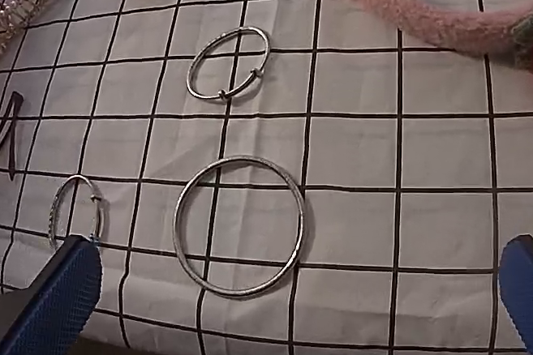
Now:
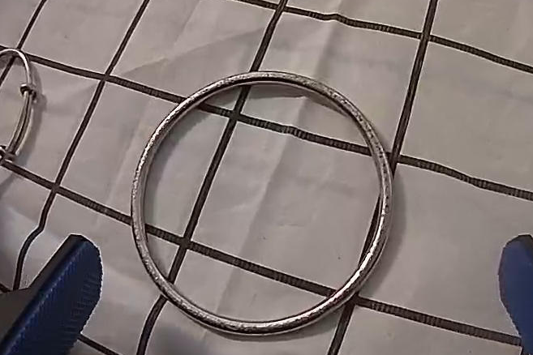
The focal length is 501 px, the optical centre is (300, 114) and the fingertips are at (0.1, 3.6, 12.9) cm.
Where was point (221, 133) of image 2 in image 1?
[212, 196]
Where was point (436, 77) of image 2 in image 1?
[318, 136]
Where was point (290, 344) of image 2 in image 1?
[271, 295]
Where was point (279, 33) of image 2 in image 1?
[229, 132]
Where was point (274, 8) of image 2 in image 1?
[223, 118]
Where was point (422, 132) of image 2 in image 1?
[315, 170]
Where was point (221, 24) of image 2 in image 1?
[196, 134]
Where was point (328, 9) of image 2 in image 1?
[253, 110]
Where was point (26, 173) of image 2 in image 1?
[109, 245]
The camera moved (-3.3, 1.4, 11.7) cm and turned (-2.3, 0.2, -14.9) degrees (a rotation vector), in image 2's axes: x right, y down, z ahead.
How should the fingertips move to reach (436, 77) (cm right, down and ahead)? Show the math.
Match in image 1: (318, 136)
Lens distortion: small
With the camera's turn undone = (318, 136) rotated by (2.3, -0.2, 14.9) degrees = (313, 120)
Parallax in x = 313 - 436 = -123 px
Pixels from centre = 313 - 300 = 13 px
Depth = (focal length * move right - pixels from centre * move ahead) / parallax = (501 * (-3.3) - 13 * 11.7) / (-123) = (-1653.3 - 152.1) / (-123) = -1805.4 / (-123) = 14.7 cm
Right of the camera = (x - centre x) * depth / focal length = (436 - 300) * 14.7 / 501 = 4.0 cm
Down from the camera = (y - centre y) * depth / focal length = (77 - 114) * 14.7 / 501 = -1.1 cm
Offset = (right, down, depth) - fingertips = (4.0, -1.1, 14.7) - (0.1, 3.6, 12.9) = (3.9, -4.7, 1.8) cm
Is that point where the fingertips would close? no
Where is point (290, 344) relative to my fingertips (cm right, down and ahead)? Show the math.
Match in image 1: (271, 295)
Lens distortion: large, but it has little effect on this depth
With the camera's turn undone = (271, 295) rotated by (2.3, -0.2, 14.9) degrees = (227, 259)
Parallax in y = 259 - 344 = -85 px
Pixels from centre = 259 - 114 = 145 px
Depth = (focal length * move down - pixels from centre * move ahead) / parallax = (501 * 1.4 - 145 * 11.7) / (-85) = (701.4 - 1696.5) / (-85) = -995.1 / (-85) = 11.7 cm
Right of the camera ≈ -0.3 cm
Down from the camera ≈ 5.8 cm
Offset = (right, down, depth) - fingertips = (-0.3, 5.8, 11.7) - (0.1, 3.6, 12.9) = (-0.4, 2.2, -1.2) cm
Is that point where the fingertips would close? no
